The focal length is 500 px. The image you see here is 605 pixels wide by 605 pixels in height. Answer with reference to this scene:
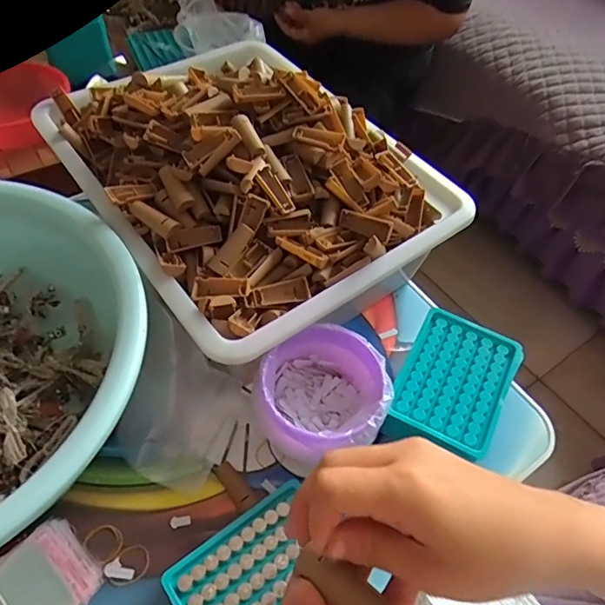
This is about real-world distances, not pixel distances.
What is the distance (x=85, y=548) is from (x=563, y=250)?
1.14 meters

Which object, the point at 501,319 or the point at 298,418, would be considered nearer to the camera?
the point at 298,418

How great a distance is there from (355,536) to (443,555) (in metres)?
0.04

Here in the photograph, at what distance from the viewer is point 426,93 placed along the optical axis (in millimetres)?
1223

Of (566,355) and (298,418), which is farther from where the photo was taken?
(566,355)

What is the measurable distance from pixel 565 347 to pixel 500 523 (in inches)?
41.35

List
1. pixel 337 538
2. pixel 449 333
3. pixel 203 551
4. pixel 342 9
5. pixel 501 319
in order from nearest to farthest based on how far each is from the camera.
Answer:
pixel 337 538, pixel 203 551, pixel 449 333, pixel 342 9, pixel 501 319

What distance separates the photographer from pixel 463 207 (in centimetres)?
51.4

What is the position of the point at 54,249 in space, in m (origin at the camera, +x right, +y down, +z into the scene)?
(-0.249, -0.053, 0.502)

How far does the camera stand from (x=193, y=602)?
1.234 ft

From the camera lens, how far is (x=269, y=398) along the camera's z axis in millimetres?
414

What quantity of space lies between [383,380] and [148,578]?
0.26m

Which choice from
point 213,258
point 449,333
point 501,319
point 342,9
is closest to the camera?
point 213,258

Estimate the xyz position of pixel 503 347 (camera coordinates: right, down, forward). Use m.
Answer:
(0.195, 0.043, 0.485)

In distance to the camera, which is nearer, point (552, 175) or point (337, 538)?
point (337, 538)

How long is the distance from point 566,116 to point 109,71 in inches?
34.27

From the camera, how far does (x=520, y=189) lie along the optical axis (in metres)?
1.14

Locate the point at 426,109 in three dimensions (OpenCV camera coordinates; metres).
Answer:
(0.308, -0.479, 1.243)

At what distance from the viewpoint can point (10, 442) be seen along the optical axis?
40.8 cm

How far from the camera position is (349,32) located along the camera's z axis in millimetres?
1060

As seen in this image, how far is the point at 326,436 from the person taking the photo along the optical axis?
401mm

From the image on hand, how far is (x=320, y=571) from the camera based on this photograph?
0.24 m

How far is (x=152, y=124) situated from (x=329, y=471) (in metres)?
0.38
